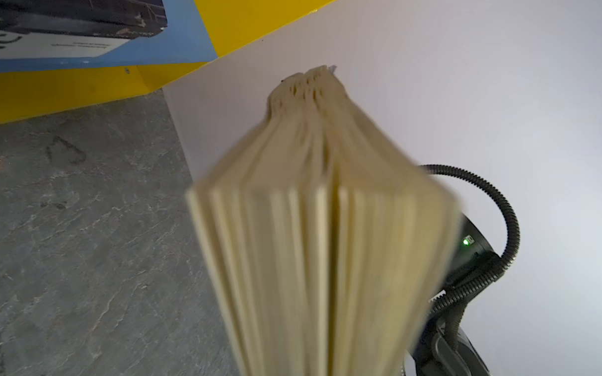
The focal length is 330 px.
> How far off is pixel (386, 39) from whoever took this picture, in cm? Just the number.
57.2
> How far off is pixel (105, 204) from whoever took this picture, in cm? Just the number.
41.1
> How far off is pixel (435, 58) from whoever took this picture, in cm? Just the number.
56.5
